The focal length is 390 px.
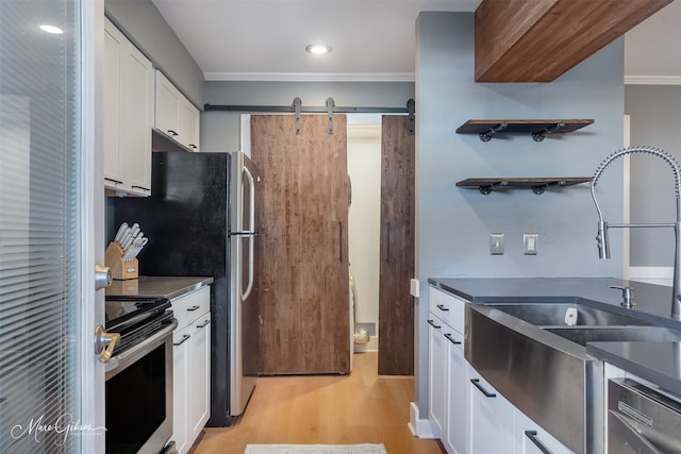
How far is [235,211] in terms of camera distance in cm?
231

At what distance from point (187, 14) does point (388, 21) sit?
1180 millimetres

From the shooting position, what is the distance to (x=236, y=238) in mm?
2324

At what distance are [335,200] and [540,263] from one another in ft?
5.20

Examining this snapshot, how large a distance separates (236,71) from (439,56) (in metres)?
1.69

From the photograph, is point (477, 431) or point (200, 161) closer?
point (477, 431)

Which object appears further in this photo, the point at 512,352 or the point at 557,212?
the point at 557,212

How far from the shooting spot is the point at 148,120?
2.14 m

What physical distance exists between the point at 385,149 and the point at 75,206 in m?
2.59

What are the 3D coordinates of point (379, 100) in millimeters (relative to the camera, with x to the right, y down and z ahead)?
(321, -1046, 3225)

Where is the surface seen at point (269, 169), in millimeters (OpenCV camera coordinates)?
(-578, -469, 3188)

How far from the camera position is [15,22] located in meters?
0.69

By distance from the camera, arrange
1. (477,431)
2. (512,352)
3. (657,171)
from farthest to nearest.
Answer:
(657,171) > (477,431) > (512,352)

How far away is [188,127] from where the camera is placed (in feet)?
9.38

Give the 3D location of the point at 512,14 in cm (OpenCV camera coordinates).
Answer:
(78, -96, 177)

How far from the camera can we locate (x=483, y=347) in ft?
4.42

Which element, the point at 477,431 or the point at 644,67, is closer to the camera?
the point at 477,431

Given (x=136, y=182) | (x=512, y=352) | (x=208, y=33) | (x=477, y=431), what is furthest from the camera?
(x=208, y=33)

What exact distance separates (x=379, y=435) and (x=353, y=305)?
155 centimetres

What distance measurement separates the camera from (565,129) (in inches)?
83.4

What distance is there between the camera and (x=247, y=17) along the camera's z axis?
2.30m

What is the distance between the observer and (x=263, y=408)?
8.49ft

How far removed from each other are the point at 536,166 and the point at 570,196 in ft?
0.85
